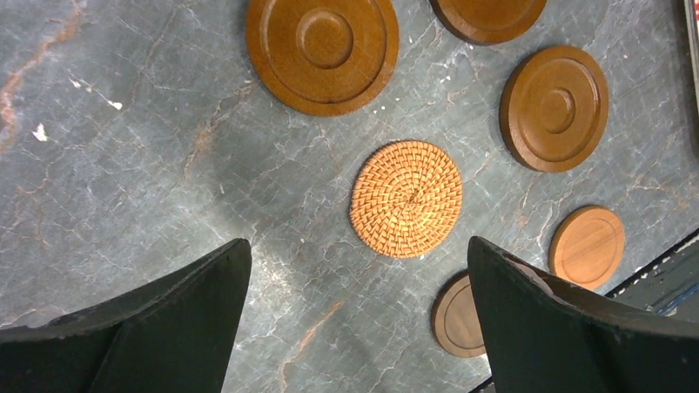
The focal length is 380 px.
<question>Where is the woven coaster at x=406, y=197 left-right relative to the gripper fingers, and how far (m)?</question>
<answer>0.039 m to the right.</answer>
<question>Depth reading at the woven coaster at x=406, y=197 (m)?</question>
<answer>Approx. 0.309 m.</answer>
